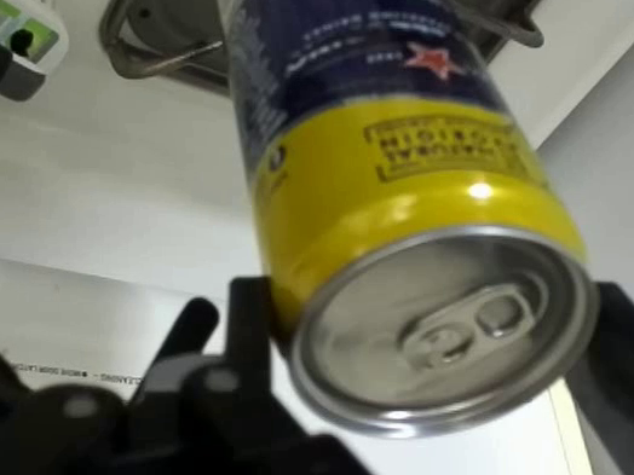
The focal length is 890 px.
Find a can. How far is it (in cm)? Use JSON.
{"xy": [373, 30], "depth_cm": 16.1}
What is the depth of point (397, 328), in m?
0.147
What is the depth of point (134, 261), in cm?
49.6
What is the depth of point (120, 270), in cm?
48.9
